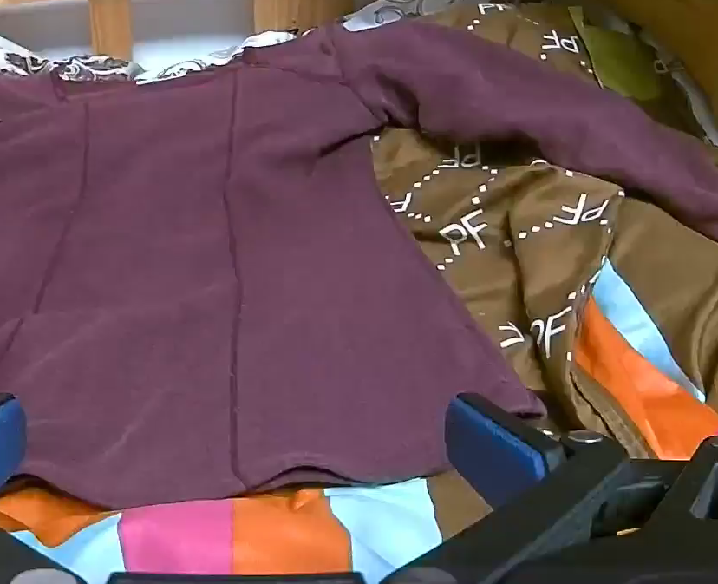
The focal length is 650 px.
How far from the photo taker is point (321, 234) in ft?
1.42

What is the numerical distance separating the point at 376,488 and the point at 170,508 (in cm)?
9.7

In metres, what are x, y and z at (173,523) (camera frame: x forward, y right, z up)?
(0.218, -0.064, -0.085)

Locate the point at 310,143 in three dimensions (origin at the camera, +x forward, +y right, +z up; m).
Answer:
(0.488, -0.036, 0.113)

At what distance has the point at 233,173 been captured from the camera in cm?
47.5

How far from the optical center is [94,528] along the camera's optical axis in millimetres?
210

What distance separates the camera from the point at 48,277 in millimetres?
390

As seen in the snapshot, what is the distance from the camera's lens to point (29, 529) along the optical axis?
0.24 meters

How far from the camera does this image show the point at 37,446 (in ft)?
0.94

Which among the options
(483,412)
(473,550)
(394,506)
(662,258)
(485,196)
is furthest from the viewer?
(485,196)

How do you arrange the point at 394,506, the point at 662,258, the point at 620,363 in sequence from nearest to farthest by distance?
the point at 394,506 → the point at 620,363 → the point at 662,258

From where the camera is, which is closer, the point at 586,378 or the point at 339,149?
the point at 586,378

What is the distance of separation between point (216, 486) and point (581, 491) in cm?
23.3

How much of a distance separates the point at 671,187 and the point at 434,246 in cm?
17.0

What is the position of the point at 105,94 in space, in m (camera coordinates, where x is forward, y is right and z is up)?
(0.523, -0.221, 0.175)

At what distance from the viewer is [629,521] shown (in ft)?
0.28

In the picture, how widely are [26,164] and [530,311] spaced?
0.39 metres

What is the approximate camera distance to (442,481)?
288 mm

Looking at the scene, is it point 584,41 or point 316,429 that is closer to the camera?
point 316,429

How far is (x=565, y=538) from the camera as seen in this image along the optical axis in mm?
73

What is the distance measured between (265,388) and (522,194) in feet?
0.66

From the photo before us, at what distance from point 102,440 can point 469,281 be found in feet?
0.74

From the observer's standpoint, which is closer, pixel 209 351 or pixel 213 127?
pixel 209 351
